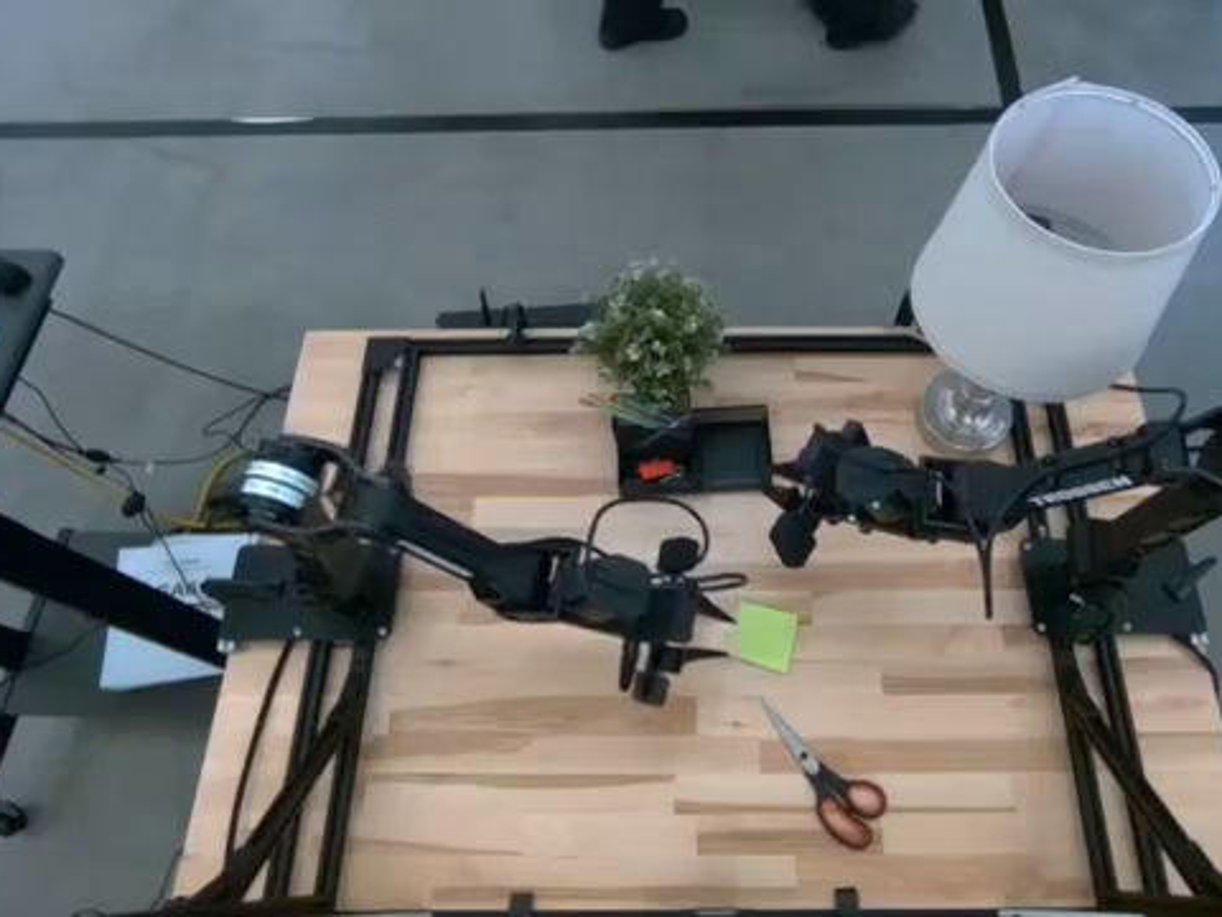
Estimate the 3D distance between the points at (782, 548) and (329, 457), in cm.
45.7
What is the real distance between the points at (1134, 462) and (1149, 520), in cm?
15.0
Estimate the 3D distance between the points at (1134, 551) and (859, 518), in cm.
28.9
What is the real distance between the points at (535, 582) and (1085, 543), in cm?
59.5
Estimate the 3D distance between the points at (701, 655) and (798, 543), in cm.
16.8
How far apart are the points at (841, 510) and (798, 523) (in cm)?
5.1
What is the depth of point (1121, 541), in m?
0.854
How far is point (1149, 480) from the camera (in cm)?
69.3
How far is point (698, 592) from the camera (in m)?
0.899
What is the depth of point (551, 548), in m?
0.838
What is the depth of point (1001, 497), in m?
0.775
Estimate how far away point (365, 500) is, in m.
0.692
